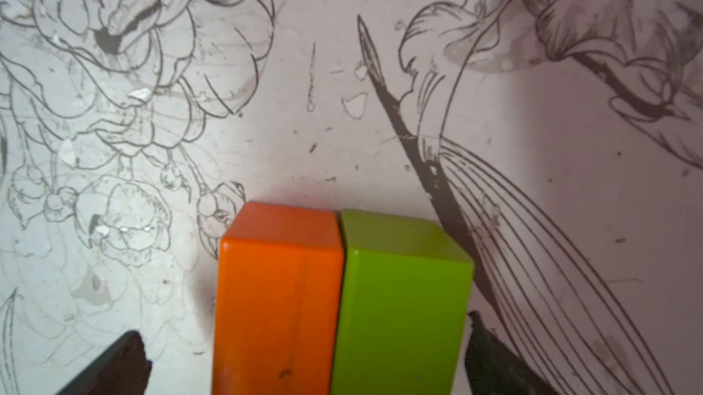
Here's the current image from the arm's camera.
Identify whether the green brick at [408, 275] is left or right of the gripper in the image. right
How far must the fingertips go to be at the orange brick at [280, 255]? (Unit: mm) 33
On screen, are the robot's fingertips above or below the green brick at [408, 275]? below
